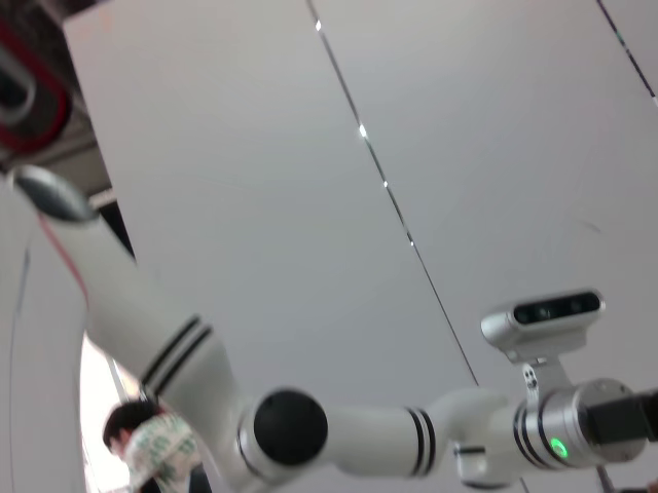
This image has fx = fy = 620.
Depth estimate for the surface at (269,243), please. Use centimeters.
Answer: The depth is 92.7 cm.
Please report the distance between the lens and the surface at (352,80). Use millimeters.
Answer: Depth: 989 mm.
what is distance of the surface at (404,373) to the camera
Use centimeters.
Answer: Depth: 86.2 cm.
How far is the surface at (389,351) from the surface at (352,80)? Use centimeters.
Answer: Close to 43.1 cm.
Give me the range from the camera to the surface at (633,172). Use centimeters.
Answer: It's 90.3 cm away.
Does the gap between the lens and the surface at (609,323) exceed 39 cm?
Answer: yes
